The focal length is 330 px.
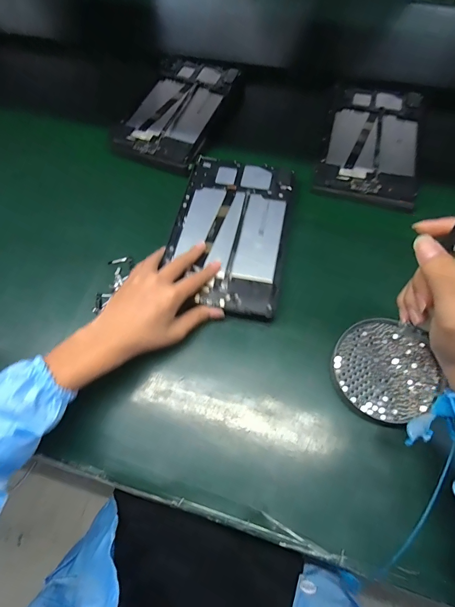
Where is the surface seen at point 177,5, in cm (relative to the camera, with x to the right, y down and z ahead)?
(-14.7, -86.9, 97.3)

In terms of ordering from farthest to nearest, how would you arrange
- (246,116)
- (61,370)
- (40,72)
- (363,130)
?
(40,72) → (246,116) → (363,130) → (61,370)

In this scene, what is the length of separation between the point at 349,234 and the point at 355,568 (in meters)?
0.407

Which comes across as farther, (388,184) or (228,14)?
(228,14)

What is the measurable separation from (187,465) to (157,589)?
0.200 metres

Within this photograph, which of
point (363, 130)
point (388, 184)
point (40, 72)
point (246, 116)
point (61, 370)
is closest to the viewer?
point (61, 370)

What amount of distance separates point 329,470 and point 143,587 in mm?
288

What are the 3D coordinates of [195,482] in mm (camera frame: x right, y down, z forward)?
(-33, 187, 347)

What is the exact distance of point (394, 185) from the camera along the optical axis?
0.490 meters

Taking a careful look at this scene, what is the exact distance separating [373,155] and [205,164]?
0.263m

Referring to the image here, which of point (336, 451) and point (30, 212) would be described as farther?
point (30, 212)

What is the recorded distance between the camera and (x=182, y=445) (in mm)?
364

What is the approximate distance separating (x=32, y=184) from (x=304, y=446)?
25.25 inches

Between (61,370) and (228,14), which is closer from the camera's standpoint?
(61,370)

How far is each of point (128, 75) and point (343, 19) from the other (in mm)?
671

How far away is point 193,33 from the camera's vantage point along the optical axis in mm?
1024

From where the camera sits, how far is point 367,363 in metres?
0.377

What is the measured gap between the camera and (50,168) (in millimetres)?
639

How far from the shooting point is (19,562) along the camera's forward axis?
36.10 inches

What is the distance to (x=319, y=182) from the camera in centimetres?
51.1

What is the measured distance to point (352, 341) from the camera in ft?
1.277

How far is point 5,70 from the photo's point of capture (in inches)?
31.77

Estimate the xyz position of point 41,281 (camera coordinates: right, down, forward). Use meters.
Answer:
(-0.376, -0.045, 0.675)
